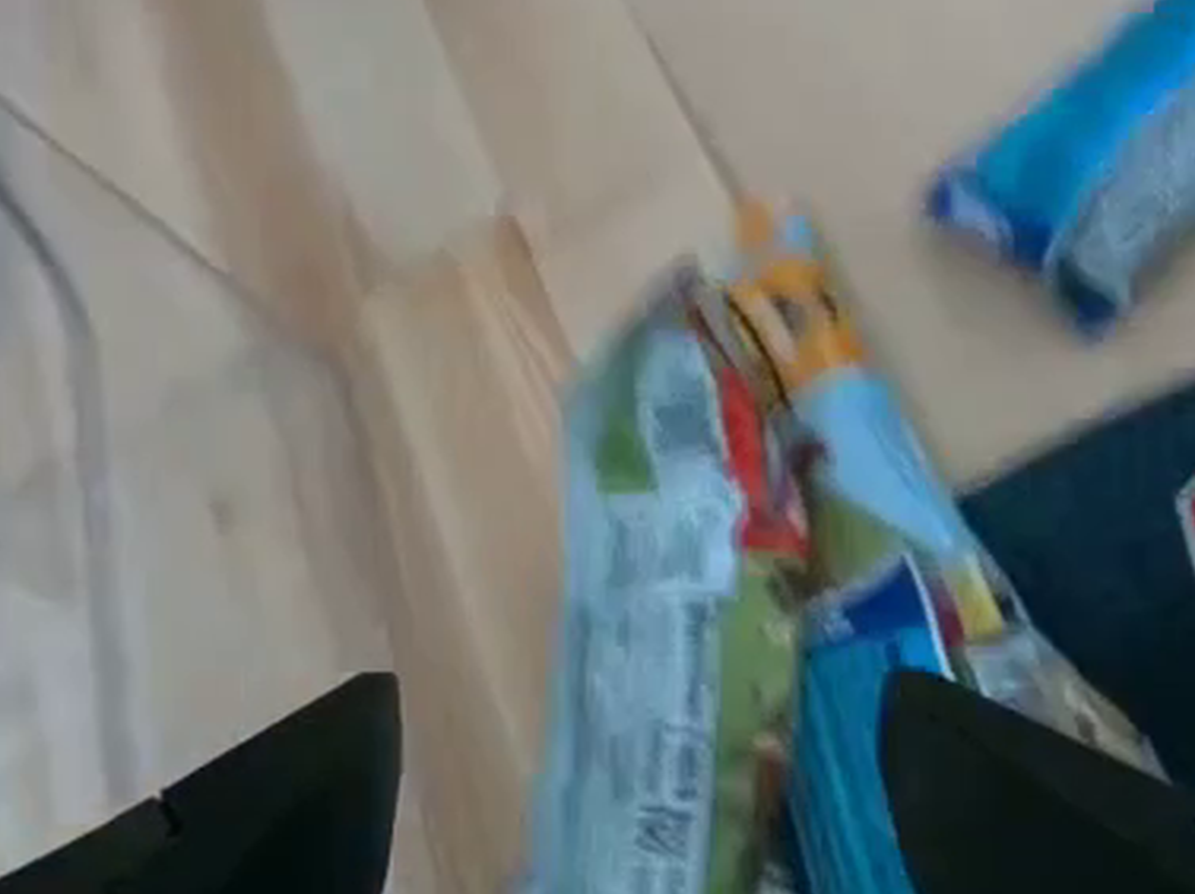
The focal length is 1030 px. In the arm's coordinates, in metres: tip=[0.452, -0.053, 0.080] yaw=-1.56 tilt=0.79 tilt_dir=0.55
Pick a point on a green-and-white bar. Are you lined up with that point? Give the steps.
Green-and-white bar: at (648, 597)
Going straight down, the gripper lands at: (730, 746)
Gap right in the image ≈ -0.011 m
Gap up in the image ≈ 0.021 m
Image right, in the arm's axes = (cos(yaw), sin(yaw)) = (cos(-1.56), sin(-1.56)) = (0.011, -1.000)
Image up, in the arm's axes = (-sin(yaw), cos(yaw)) = (1.000, 0.011)
Move = gap right × image right + gap up × image up = -0.011 × (0.011, -1.000) + 0.021 × (1.000, 0.011) = (0.021, 0.011) m
New position = tip + move = (0.452, -0.053) + (0.021, 0.011) = (0.473, -0.042) m
Distance to move = √(0.021² + 0.011²) = 0.024 m
Lined up (within 0.02 m)? 0.024 ≥ 0.02, so no
